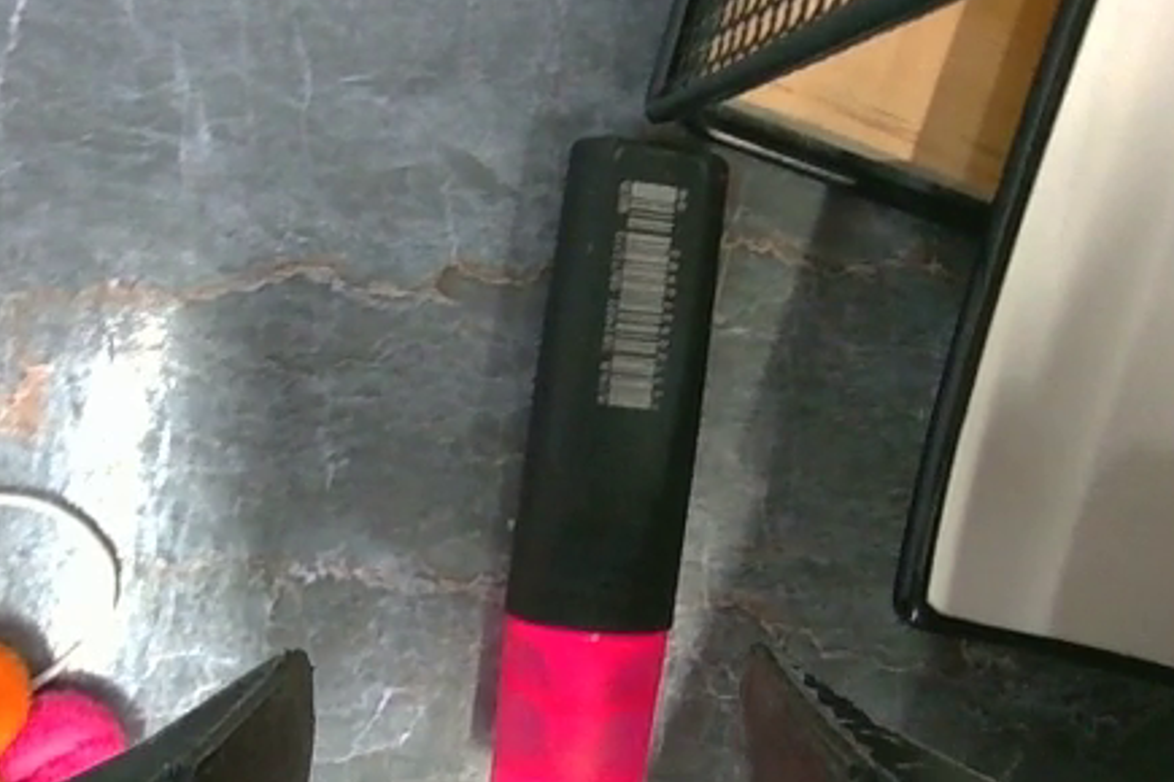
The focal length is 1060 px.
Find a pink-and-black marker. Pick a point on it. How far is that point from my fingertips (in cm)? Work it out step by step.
Where the fingertips would meet: pixel (527, 675), depth ≈ 14.9 cm
Pink-and-black marker: pixel (597, 537), depth ≈ 16.1 cm
Forward = object depth − fingertip depth = 16.1 − 14.9 = 1.2 cm
Right of the fingertips ≈ 1.1 cm
Down from the fingertips ≈ -1.9 cm
Total distance = √(forward² + right² + down²) = √(1.2² + 1.1² + (-1.9)²) = 2.5 cm
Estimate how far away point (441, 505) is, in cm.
17.2
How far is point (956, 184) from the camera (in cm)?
15.8
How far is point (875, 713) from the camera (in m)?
0.20
